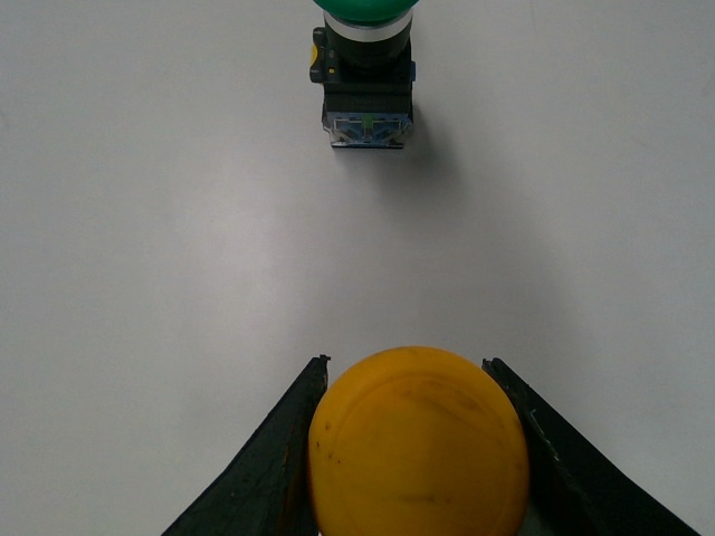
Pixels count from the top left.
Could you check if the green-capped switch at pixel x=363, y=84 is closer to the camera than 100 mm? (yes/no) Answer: No
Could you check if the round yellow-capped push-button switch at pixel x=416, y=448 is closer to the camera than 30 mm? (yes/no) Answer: No
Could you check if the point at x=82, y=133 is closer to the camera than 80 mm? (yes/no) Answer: No
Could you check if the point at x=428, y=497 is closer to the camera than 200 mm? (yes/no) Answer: Yes
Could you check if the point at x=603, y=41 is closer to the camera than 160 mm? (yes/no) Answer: No
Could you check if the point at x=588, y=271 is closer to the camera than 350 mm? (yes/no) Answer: Yes
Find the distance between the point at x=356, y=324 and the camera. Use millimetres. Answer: 172 mm
